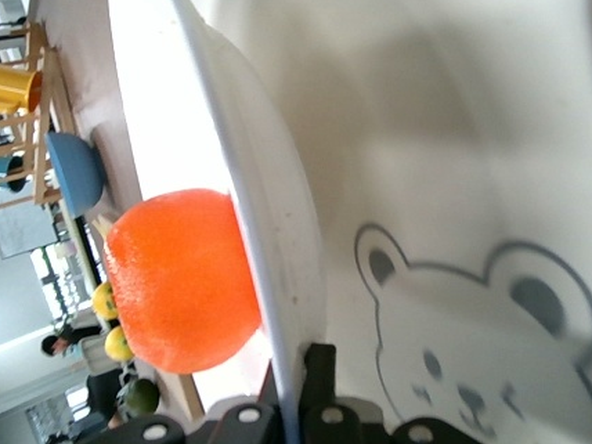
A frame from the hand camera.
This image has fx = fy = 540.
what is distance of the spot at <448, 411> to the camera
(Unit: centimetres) 18.6 cm
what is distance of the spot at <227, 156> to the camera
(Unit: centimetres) 11.6 cm
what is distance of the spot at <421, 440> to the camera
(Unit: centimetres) 10.9 cm
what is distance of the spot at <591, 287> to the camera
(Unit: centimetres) 11.6 cm
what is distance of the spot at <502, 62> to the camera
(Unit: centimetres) 11.8 cm
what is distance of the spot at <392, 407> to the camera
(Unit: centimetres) 22.2 cm
